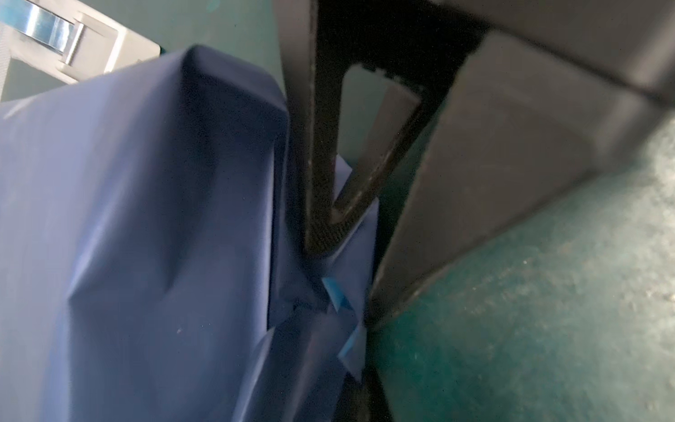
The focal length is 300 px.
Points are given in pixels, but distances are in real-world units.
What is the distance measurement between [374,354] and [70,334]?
93mm

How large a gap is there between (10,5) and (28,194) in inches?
8.72

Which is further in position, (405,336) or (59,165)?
(405,336)

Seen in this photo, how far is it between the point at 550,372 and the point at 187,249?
112 mm

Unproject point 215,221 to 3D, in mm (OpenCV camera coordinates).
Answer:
(-32, 3, 82)

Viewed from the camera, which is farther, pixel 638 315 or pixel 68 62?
pixel 68 62

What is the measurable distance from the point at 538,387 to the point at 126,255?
0.395 ft

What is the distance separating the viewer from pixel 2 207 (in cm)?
9.1

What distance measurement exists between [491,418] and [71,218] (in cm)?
13.0

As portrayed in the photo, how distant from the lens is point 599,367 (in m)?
0.085

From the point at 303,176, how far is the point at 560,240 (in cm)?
8.5

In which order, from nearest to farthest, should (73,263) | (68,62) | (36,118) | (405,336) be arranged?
(73,263) → (36,118) → (405,336) → (68,62)

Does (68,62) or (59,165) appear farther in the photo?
(68,62)

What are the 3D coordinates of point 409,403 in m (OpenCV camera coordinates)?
(0.027, 0.067, 0.110)

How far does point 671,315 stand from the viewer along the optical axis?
0.257 feet

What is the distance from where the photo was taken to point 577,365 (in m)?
0.088

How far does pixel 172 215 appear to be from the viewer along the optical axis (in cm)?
7.5

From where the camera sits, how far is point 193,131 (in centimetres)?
7.8

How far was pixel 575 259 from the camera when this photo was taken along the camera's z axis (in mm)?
91

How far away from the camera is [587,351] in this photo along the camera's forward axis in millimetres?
87

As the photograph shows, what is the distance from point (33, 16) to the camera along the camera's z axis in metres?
0.217

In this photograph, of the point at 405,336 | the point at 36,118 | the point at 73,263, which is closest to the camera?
the point at 73,263

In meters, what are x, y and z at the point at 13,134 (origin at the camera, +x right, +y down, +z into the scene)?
(-0.093, -0.021, 0.095)
